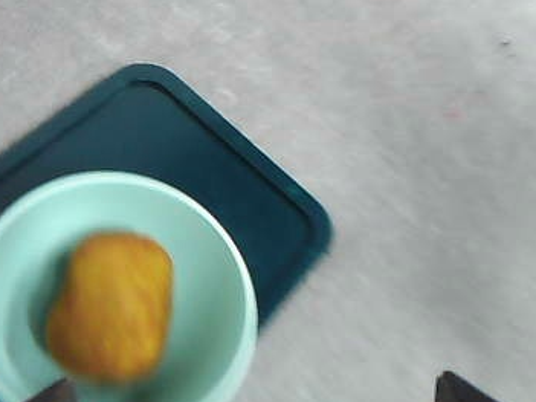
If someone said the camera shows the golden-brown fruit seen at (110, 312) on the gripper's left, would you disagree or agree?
Agree
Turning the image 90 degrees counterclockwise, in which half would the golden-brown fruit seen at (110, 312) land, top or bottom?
Bottom
